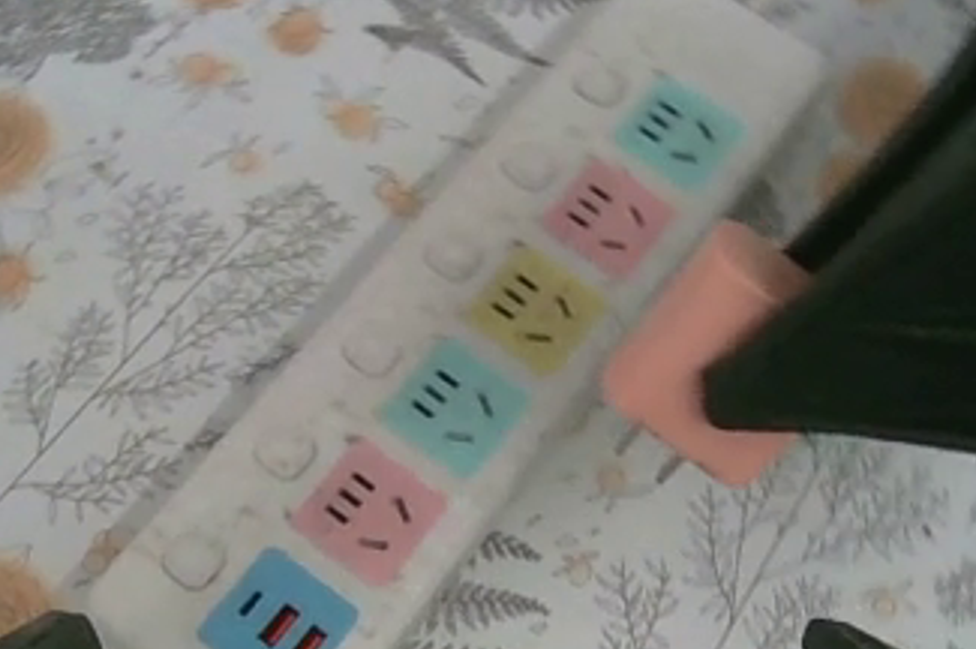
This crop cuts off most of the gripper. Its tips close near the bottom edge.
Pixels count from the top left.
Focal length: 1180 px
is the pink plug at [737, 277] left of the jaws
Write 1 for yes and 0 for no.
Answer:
0
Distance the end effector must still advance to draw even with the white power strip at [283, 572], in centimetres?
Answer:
11.8
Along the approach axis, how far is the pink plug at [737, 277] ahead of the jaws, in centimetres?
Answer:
10.7
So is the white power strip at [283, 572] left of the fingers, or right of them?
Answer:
left
